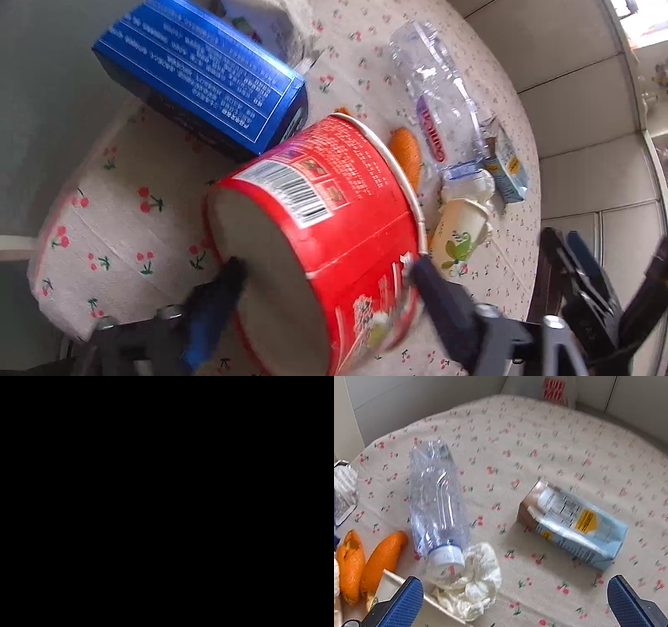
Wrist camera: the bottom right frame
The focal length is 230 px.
**Question:** How long is the carton at (572,526) in actual size?
**Answer:** I'd say 12 cm.

**Question:** How far off is the carton at (572,526) from whoever took this picture?
**Answer:** Approximately 25 cm.

**Question:** Estimate how far from the lens the bottle at (439,500) is.
**Answer:** The camera is 22 cm from the bottle at (439,500).

